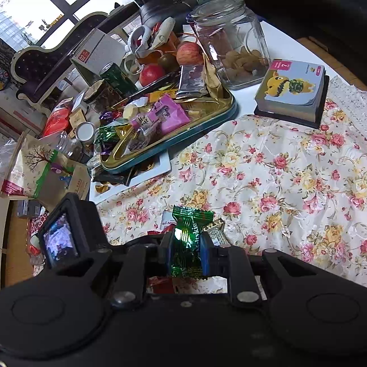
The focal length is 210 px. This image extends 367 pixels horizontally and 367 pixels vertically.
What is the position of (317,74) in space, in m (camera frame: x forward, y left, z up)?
(0.300, -0.252, 0.206)

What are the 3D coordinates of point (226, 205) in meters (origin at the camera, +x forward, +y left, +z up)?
(0.328, -0.068, -0.034)

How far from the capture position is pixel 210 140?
1.225 feet

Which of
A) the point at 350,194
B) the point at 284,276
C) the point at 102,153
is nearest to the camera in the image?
the point at 284,276

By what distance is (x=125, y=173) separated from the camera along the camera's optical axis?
17.15 inches

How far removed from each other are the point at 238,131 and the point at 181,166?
0.123 m

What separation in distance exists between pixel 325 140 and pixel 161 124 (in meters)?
0.302

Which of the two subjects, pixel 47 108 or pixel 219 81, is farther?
pixel 47 108

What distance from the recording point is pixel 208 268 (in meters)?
0.094

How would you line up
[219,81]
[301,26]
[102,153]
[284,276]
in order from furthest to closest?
[301,26] → [102,153] → [219,81] → [284,276]

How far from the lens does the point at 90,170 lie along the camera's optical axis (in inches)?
18.33

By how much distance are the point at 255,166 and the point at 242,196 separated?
5.5 centimetres

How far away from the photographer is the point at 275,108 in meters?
0.339

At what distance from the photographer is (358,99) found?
270 millimetres

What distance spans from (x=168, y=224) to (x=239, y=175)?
0.144m

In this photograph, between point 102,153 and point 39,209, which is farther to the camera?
point 39,209

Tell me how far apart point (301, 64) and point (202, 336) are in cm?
46.2

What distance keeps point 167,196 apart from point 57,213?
22.9cm

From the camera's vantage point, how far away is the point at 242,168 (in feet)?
1.119

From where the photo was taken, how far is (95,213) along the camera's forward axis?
205 mm

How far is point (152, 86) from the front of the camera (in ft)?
1.465

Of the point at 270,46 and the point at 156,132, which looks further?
the point at 270,46

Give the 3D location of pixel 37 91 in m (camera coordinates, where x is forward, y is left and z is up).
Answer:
(1.818, 1.683, 1.056)
